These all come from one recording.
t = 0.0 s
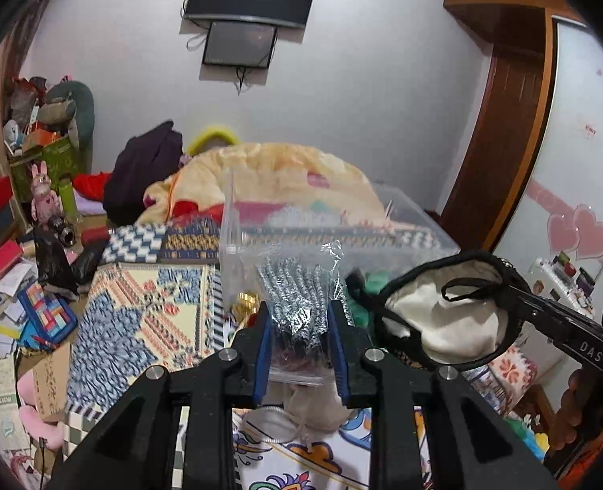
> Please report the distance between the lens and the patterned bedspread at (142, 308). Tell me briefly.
I'd say 19.7 centimeters.
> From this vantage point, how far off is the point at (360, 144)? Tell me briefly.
Around 169.2 centimeters.
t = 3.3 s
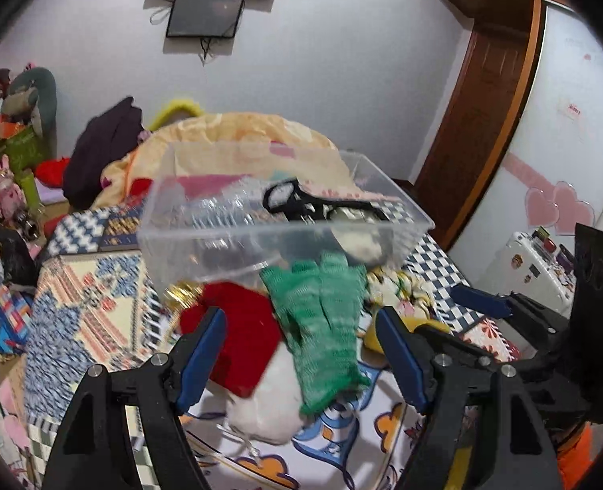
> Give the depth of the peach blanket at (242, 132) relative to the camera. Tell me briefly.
It's roughly 71.7 centimeters from the lens.
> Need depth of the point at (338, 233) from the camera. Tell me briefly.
About 18.5 centimeters.
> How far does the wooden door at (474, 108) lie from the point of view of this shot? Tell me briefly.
About 147.7 centimeters from the camera.
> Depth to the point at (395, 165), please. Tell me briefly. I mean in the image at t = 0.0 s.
I'd say 187.8 centimeters.
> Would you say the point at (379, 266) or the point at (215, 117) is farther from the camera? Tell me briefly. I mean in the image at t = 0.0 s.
My answer is the point at (215, 117).
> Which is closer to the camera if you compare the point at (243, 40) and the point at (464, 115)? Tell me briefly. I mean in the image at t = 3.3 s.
I'd say the point at (243, 40).
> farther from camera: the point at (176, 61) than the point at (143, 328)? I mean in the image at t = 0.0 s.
Yes.
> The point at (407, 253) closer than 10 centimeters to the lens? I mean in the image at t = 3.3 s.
No.
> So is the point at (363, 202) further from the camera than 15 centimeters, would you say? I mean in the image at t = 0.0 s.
Yes.
